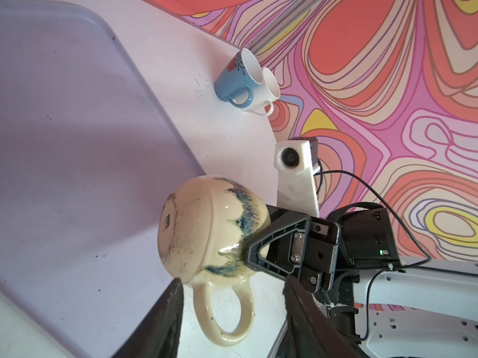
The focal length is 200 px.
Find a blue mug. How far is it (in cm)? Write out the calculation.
Location: (239, 78)
Edge pixels: (224, 68), (255, 87)
Span in pixels = sqrt((255 - 224)^2 + (87 - 68)^2) = 36 px
Physical span: about 8.2 cm
Depth = focal length * physical span / span in pixels = 200 * 8.2 / 36 = 45.6 cm
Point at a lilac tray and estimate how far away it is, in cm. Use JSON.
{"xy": [70, 157], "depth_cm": 23.6}
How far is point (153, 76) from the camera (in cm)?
36.7
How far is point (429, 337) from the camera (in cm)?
29.7
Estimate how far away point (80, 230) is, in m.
0.224
